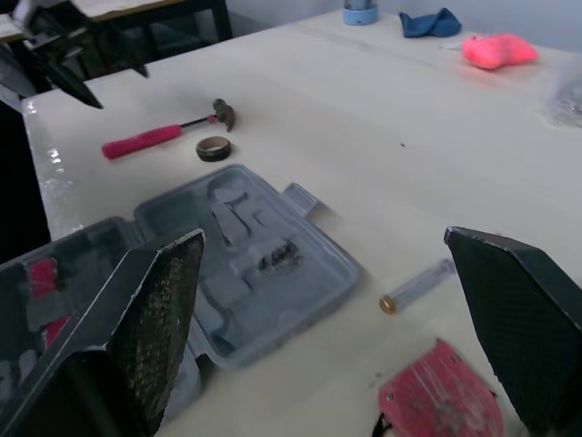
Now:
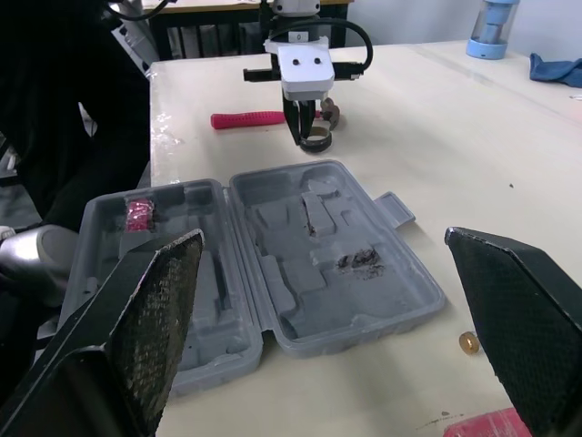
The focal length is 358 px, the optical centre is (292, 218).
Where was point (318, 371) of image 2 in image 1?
[260, 376]
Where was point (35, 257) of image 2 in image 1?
out of view
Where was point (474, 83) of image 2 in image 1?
[354, 51]
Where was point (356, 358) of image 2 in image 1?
[292, 351]
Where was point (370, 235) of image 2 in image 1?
[284, 229]
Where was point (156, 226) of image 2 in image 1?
[66, 282]
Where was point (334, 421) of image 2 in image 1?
[283, 419]
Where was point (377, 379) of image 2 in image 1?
[315, 365]
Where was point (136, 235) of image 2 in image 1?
[44, 299]
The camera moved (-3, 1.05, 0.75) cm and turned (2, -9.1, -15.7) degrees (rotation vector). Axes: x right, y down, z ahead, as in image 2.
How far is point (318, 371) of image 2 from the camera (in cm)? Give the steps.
In image 1: (260, 376)
Lens distortion: small
With the camera's turn undone = (260, 376) rotated by (-2, 9.1, 15.7) degrees = (273, 382)
Shift in x = 273 - 318 = -45 px
Pixels from centre = 273 - 292 = -19 px
Depth = (focal length * move right - pixels from centre * move ahead) / shift = (358 * (-3) - (-19) * 0.75) / (-45) = (-1074 - (-14.25)) / (-45) = -1059.75 / (-45) = 23.6 cm
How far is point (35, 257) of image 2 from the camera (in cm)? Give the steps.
In image 1: out of view, so can't triangulate
Depth ~ 36.9 cm
